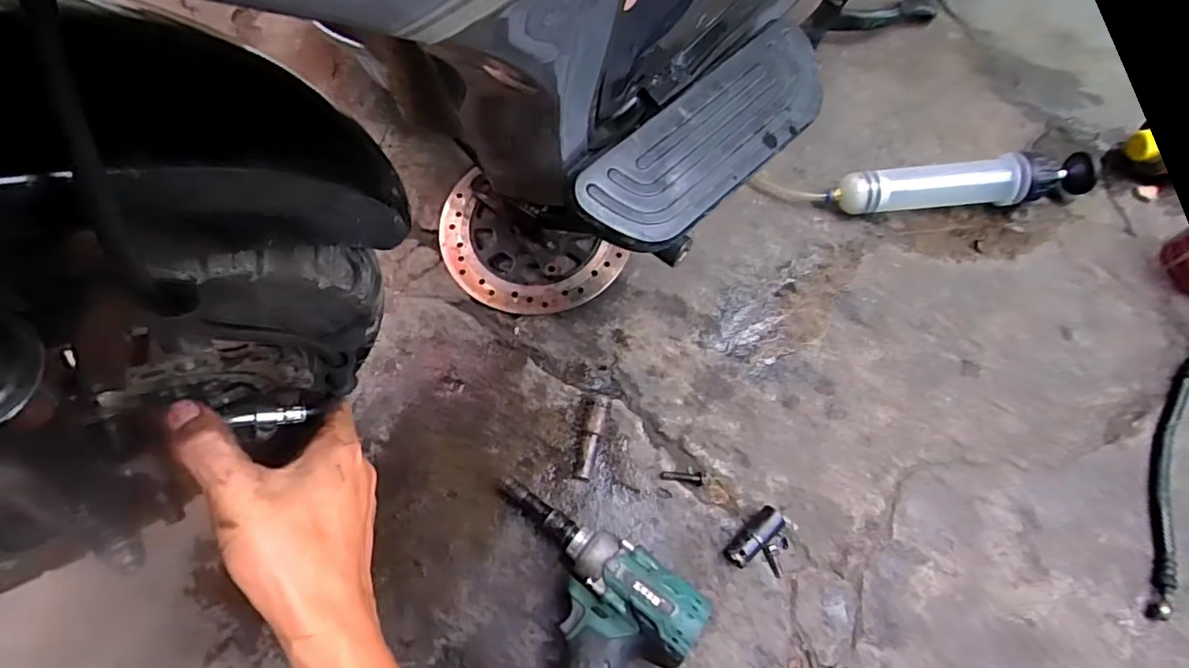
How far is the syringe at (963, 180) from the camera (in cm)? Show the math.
Endpoints: (834, 201), (1097, 168)
True size ≈ 30.1 cm
Size in pixels = √((1097 − 834)² + (201 − 168)²) = 265 px
Focal length ≈ 610 px
Distance = focal length × true size ÷ size in pixels = 610 × 30.1 ÷ 265 = 69.3 cm
